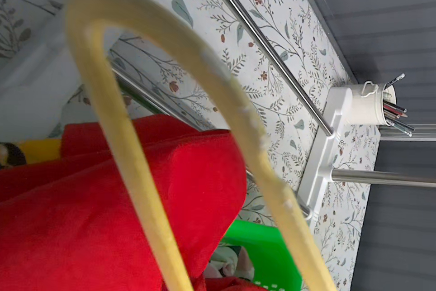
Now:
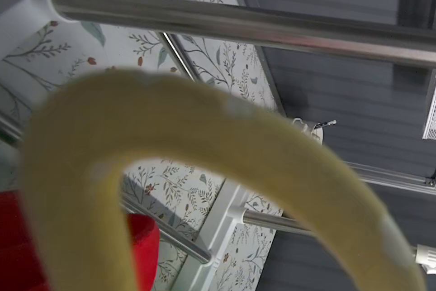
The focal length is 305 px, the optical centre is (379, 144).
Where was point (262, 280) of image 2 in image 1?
[362, 243]
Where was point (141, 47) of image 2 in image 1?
[221, 26]
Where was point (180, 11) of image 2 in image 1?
out of view
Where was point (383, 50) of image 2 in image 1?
out of view
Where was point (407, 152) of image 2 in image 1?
out of view
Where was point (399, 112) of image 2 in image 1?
out of view
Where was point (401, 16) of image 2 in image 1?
out of view
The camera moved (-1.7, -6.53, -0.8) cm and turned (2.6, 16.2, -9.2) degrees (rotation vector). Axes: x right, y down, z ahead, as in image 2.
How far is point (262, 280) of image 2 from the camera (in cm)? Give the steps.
Same point in image 1: (362, 243)
Lens distortion: small, but non-square pixels can throw off triangulation
Depth: about 80.4 cm
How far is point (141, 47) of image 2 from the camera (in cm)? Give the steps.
Same point in image 1: (221, 26)
Lens distortion: small, but non-square pixels can throw off triangulation
Depth: about 34.3 cm
